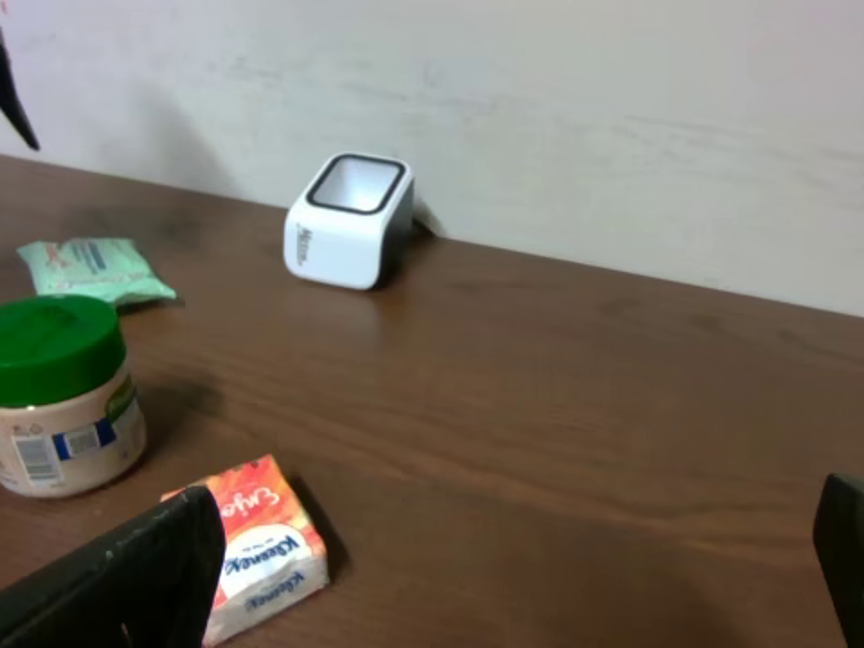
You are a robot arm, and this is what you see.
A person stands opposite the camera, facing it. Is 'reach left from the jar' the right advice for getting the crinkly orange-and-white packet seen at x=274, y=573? yes
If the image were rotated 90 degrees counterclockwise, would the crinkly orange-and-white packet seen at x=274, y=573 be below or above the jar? above
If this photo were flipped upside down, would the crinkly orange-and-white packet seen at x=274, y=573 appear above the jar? yes
